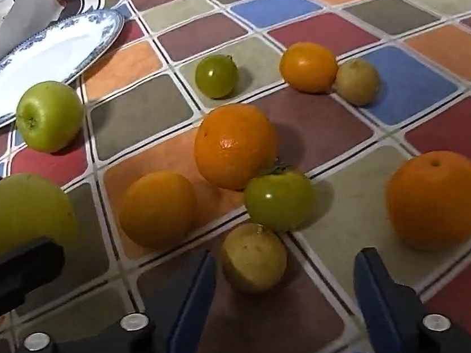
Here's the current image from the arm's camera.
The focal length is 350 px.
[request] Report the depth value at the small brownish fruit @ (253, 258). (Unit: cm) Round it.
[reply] It's about 12 centimetres away.
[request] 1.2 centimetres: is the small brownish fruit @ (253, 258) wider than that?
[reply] Yes
